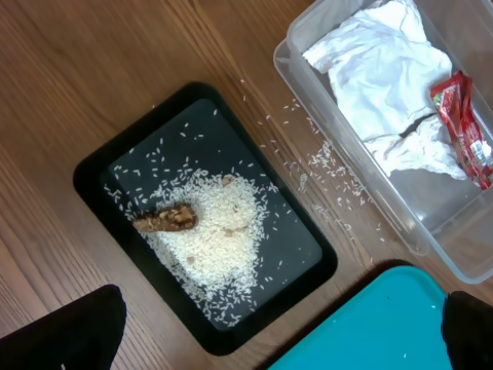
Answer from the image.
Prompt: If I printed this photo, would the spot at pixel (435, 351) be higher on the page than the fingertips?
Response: no

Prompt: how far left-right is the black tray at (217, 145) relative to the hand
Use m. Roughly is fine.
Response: 0.08 left

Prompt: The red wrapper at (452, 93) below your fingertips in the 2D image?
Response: no

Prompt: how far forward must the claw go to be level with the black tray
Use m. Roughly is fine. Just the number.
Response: 0.31

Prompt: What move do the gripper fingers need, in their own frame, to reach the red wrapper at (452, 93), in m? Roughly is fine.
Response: 0.19 right, 0.00 up, 0.32 forward

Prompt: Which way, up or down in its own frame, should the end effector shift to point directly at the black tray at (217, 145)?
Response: down

